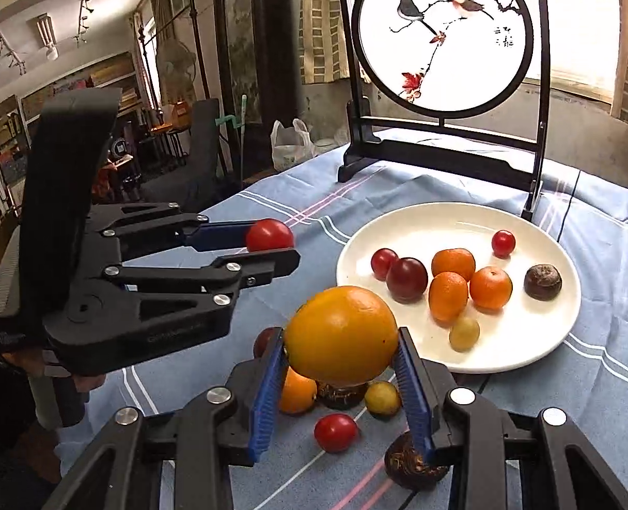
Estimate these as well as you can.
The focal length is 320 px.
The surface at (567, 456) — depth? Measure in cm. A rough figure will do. ~5 centimetres.
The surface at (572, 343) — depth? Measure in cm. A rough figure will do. ~22 centimetres.
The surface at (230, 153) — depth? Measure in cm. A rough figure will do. ~203 centimetres.
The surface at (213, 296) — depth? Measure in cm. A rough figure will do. ~13 centimetres.
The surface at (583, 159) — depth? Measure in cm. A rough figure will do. ~75 centimetres.
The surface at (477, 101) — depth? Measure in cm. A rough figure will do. ~40 centimetres.
